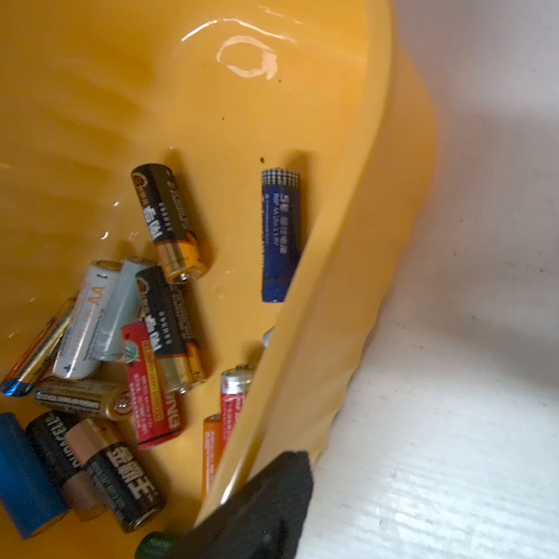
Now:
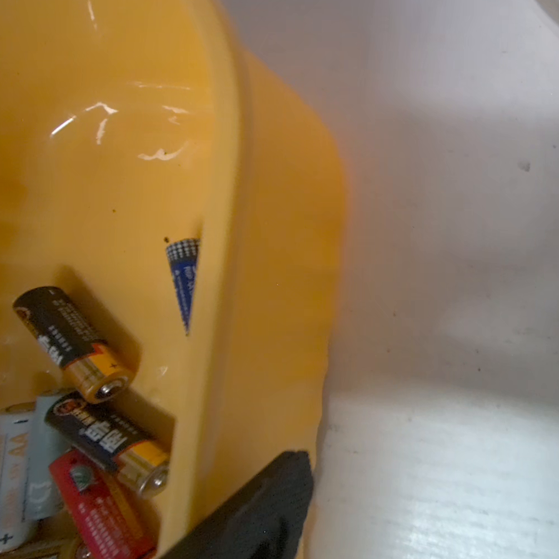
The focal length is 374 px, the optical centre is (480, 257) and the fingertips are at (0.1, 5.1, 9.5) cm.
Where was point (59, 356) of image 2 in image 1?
[158, 231]
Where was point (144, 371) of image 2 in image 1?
[214, 270]
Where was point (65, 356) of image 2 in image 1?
[163, 234]
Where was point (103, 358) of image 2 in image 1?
[190, 248]
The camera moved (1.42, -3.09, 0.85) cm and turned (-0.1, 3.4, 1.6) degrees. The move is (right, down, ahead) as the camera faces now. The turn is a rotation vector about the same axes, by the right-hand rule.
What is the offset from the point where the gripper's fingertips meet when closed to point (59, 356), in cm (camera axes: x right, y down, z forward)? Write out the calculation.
Same point in image 1: (158, 231)
Lens distortion: small, but non-square pixels can throw off triangulation
Depth ≈ 13.4 cm
Right of the camera ≈ -15.2 cm
Down from the camera ≈ 3.3 cm
Offset = (right, down, depth) - fingertips = (-15.2, 3.3, 13.4) - (0.1, 5.1, 9.5) = (-15.3, -1.8, 3.9) cm
Between the fingers? no
